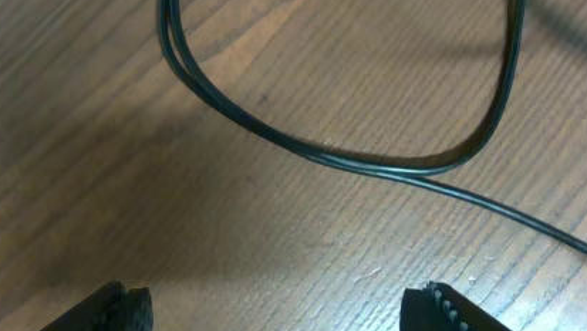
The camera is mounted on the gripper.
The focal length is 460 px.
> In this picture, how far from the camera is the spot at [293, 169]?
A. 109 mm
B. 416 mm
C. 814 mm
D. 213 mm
D
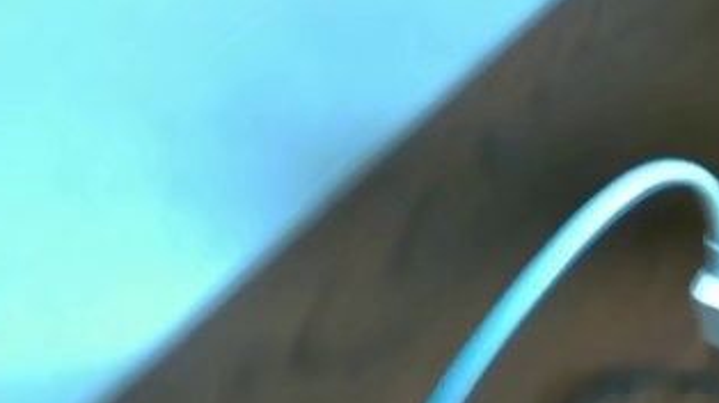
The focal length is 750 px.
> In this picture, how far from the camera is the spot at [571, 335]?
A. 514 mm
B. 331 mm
A
